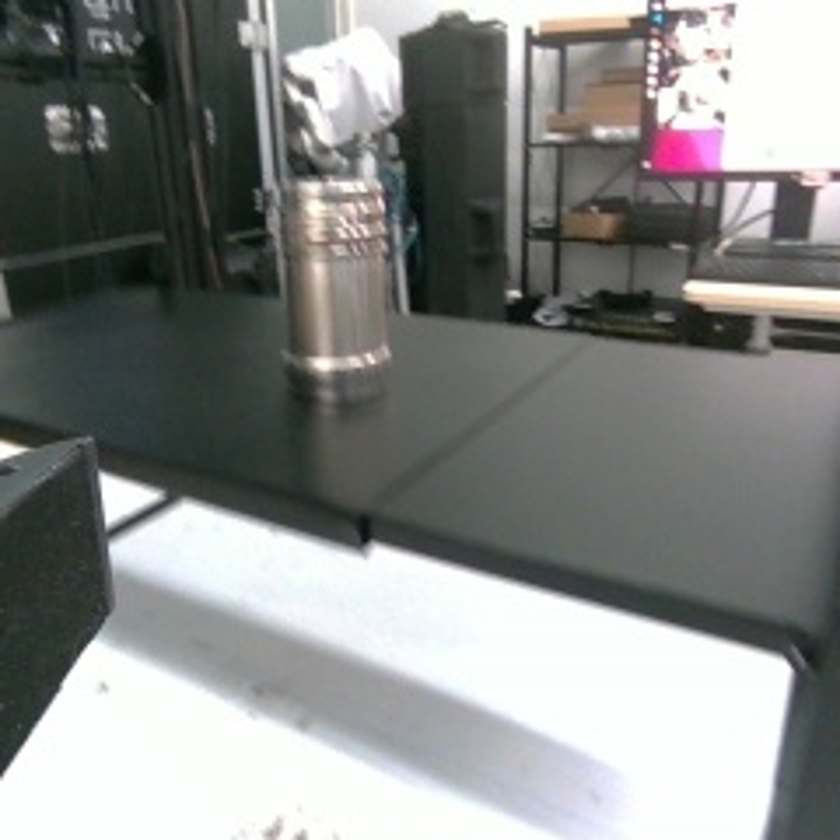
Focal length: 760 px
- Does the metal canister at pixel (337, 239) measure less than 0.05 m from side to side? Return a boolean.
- true
